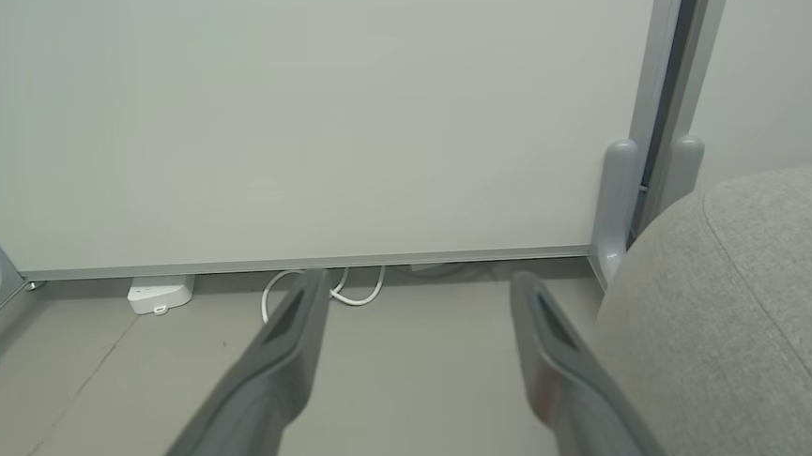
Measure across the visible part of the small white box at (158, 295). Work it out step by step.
Actual size ~ 10.0 cm
Edges: (128, 297), (191, 293)
Size in pixels = sqrt((191 - 128)**2 + (297 - 293)**2) = 63 px
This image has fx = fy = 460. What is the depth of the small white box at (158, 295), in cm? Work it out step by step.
Depth = focal length * actual size / size in pixels = 460 * 10.0 / 63 = 73.0 cm
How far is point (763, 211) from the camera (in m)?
0.260
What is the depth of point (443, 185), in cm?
61.9
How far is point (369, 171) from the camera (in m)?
0.609
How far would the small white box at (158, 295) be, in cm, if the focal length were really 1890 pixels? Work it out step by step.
Depth = focal length * actual size / size in pixels = 1890 * 10.0 / 63 = 300.0 cm
